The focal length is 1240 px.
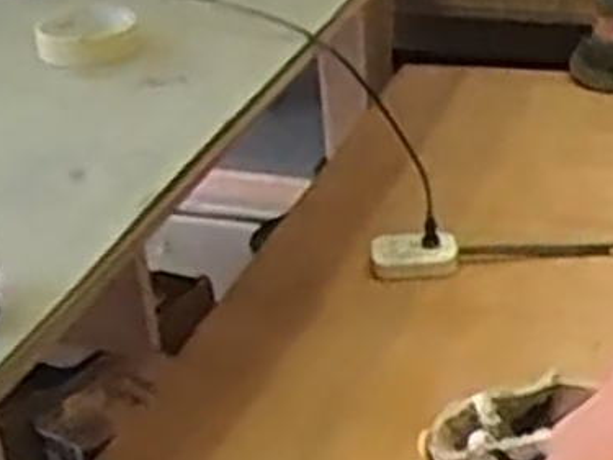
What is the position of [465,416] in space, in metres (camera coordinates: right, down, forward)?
(0.097, 0.114, 0.749)

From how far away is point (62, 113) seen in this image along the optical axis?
90.8 centimetres

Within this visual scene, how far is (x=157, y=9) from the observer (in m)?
1.07

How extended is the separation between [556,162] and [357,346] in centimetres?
39.9

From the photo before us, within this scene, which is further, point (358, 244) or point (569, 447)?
point (358, 244)

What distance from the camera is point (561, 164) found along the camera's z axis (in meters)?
1.36

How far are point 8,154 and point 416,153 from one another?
0.63m

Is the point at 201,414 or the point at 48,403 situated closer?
the point at 201,414

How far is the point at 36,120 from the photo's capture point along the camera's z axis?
89.1 centimetres

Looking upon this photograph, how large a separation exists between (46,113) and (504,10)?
1010 mm

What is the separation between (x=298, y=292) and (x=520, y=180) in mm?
317

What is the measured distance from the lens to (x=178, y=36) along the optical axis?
1041mm

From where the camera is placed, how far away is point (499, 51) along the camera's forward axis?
1.71m

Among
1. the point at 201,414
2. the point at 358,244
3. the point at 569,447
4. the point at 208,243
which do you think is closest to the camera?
the point at 569,447

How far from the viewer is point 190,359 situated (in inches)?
41.78

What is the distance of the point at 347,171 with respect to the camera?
1359 mm

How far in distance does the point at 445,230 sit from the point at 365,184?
13.5 centimetres

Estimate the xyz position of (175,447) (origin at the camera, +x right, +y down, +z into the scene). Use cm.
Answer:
(-10.2, 17.1, 97.4)

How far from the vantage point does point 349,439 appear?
97.1 cm

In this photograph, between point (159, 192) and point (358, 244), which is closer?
point (159, 192)

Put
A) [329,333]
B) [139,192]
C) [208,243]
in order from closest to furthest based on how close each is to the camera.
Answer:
1. [139,192]
2. [329,333]
3. [208,243]

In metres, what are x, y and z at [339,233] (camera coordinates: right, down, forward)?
(0.033, 0.003, 1.239)

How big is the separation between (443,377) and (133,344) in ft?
1.08
